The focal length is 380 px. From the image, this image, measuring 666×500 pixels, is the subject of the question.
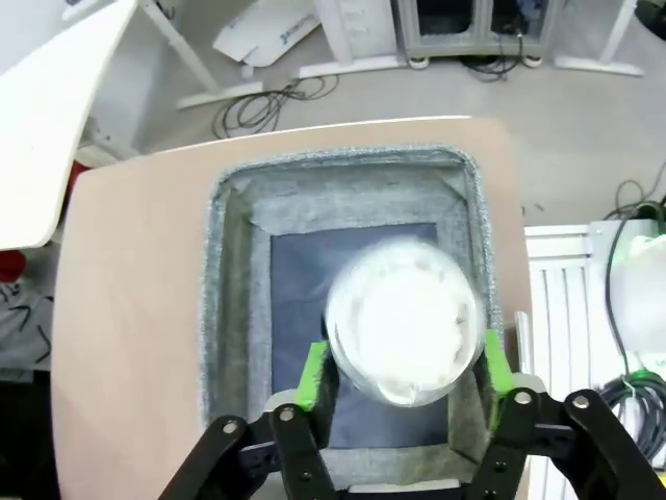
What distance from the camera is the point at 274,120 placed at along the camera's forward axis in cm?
150.5

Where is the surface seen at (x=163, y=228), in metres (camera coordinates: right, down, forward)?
(-0.200, -0.032, 0.415)

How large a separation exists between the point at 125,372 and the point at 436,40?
1.472m

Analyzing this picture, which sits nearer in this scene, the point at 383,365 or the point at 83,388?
the point at 383,365

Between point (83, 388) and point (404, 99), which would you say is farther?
point (404, 99)

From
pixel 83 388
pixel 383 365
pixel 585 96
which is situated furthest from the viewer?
pixel 585 96

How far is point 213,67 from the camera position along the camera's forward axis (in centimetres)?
167.3

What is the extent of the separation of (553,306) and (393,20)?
1317 mm

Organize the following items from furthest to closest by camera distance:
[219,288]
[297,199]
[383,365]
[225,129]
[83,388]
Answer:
[225,129]
[83,388]
[297,199]
[219,288]
[383,365]

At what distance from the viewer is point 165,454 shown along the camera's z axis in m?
0.348

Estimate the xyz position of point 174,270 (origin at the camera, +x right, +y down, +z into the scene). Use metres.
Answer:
(-0.178, 0.016, 0.398)

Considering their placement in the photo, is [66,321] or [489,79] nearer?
[66,321]

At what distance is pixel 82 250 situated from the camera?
43.9 centimetres

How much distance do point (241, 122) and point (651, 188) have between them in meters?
1.728

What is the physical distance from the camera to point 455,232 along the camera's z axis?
1.075 ft

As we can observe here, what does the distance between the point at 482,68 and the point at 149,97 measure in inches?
64.70

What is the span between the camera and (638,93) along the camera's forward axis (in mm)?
1157

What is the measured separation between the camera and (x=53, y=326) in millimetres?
424

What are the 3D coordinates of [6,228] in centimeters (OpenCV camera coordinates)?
(-62.1, -5.1, 52.4)

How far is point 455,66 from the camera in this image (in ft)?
4.493

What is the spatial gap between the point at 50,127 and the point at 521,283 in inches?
31.87

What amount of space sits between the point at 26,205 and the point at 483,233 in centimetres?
71.7

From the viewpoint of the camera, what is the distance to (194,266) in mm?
393
